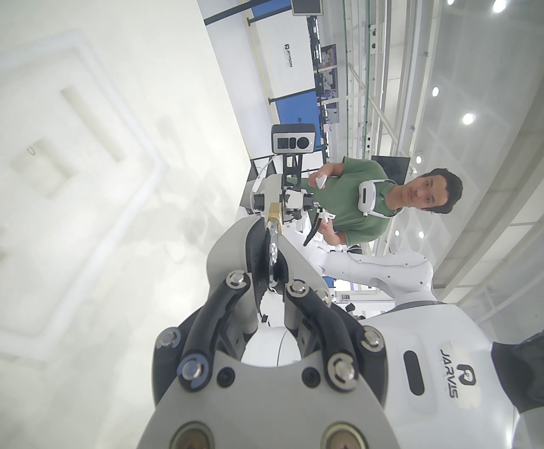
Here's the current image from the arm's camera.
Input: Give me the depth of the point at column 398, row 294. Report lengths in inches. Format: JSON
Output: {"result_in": 19.9}
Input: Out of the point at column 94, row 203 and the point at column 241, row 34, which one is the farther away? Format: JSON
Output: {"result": "point at column 241, row 34"}
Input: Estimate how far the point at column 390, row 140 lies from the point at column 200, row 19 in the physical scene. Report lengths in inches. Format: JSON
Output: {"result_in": 221.1}
